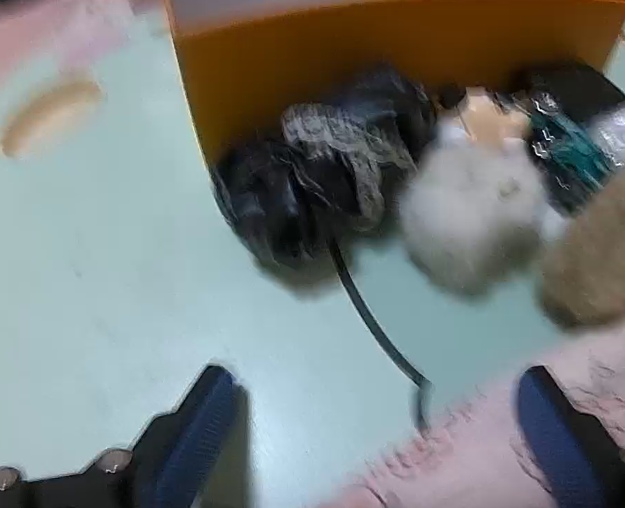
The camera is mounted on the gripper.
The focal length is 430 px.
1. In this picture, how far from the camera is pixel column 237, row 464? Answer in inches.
4.8 inches
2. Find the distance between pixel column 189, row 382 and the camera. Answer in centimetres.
13.9 centimetres
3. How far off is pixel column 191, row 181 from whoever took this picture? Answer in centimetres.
19.5 centimetres
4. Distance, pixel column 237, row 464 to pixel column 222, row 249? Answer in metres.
0.084 metres
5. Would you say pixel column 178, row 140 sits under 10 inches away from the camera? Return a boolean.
true
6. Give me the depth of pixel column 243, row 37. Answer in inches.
5.5 inches
